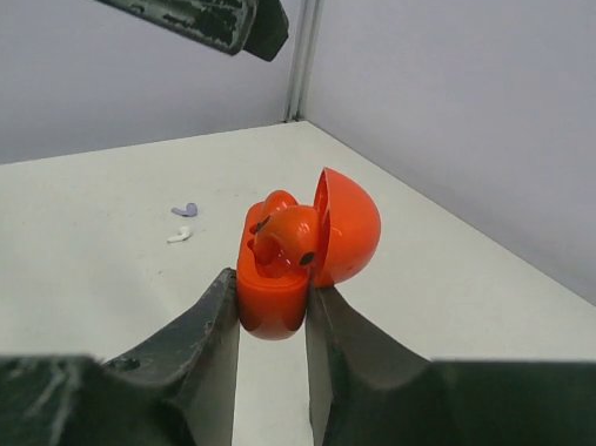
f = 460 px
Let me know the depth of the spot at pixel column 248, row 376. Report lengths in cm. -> 38.7
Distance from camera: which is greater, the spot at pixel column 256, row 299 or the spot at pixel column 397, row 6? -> spot at pixel column 397, row 6
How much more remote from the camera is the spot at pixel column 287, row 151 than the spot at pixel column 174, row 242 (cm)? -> 24.5
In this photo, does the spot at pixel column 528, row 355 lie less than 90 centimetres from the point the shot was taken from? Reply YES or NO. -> YES
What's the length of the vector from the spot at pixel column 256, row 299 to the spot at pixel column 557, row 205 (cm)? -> 57.7
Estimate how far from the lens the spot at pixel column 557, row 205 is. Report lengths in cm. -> 58.5
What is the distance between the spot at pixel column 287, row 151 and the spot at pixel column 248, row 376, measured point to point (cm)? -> 45.3
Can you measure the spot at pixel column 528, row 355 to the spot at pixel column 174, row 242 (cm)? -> 39.3
